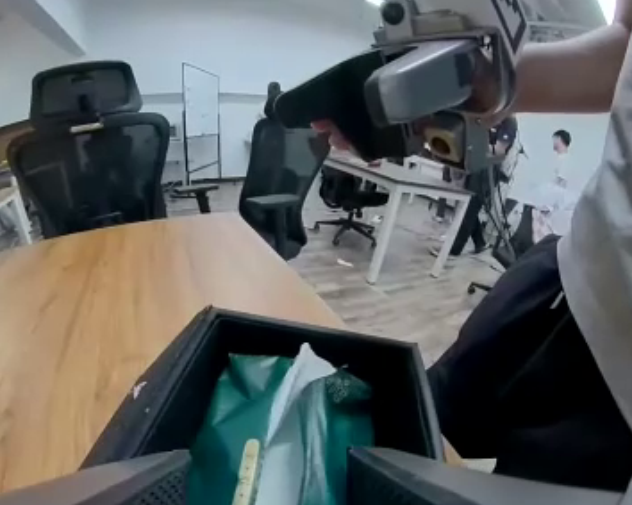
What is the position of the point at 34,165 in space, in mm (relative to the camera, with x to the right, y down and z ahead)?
(-815, -323, 556)

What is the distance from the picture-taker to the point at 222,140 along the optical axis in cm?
416.9

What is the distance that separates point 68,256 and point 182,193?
3.134 feet

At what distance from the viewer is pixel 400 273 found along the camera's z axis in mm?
2252

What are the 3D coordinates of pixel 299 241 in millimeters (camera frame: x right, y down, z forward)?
(-83, -55, 1355)

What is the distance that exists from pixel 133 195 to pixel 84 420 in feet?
3.012

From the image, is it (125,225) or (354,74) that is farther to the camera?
(125,225)

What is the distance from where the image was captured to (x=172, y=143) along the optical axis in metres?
3.702

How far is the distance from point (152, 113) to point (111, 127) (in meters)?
0.143

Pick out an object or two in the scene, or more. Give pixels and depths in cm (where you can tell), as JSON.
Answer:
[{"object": "pack", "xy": [322, 466]}, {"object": "white tissue", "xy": [295, 395], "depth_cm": 10.8}]

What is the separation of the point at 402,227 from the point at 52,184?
11.100 feet

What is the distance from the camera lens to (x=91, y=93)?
1.895 ft

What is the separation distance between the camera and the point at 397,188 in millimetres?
1728

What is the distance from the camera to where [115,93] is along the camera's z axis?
0.650 m

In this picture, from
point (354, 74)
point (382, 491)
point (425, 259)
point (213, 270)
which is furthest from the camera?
point (425, 259)

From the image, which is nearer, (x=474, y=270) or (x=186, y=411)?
(x=186, y=411)

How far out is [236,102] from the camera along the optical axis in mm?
4037

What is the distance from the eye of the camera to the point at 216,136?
4.038 meters
